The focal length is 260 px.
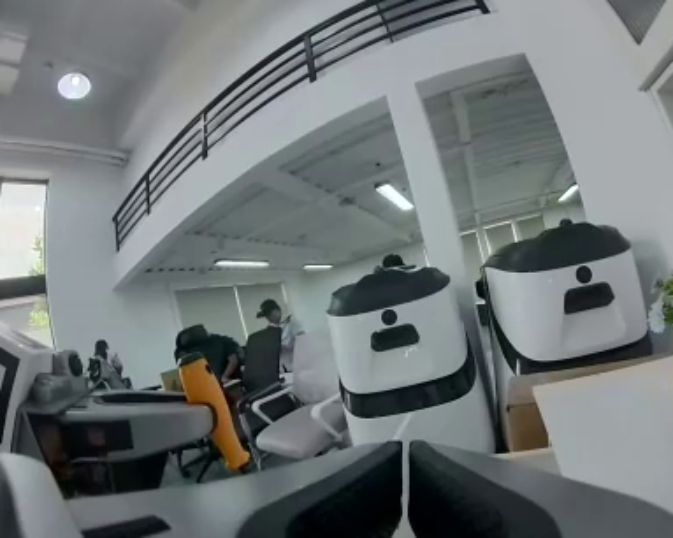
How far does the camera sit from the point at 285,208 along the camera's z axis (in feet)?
12.99

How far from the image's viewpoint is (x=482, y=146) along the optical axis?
2964 millimetres

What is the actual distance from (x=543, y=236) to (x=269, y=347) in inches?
67.30

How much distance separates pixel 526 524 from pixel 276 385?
5.803 feet

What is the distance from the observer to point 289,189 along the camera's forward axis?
3.17m

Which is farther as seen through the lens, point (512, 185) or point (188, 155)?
point (512, 185)

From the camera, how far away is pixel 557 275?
605 millimetres

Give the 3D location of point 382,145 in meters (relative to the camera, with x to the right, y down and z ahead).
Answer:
(0.443, -1.355, 2.808)

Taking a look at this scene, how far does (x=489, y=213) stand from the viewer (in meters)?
4.76

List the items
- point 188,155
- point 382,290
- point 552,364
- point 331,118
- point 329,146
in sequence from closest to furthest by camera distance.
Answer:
point 552,364, point 382,290, point 331,118, point 329,146, point 188,155

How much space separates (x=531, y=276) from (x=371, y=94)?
175.7 centimetres

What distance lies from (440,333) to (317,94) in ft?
6.86

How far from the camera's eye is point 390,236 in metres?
5.32

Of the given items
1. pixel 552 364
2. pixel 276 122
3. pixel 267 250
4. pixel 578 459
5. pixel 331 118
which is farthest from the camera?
pixel 267 250

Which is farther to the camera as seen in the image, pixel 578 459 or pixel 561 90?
pixel 561 90

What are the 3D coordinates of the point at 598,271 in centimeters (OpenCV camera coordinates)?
(75.6, -2.5, 54.4)

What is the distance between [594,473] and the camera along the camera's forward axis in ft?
0.43

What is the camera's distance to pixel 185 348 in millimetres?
2208

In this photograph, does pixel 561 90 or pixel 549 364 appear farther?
pixel 561 90

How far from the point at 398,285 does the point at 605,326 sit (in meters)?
0.69

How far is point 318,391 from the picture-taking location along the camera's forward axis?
146.3 cm

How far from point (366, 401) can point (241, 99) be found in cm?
329.1

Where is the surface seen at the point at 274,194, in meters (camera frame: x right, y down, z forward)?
(-0.786, -0.940, 3.462)
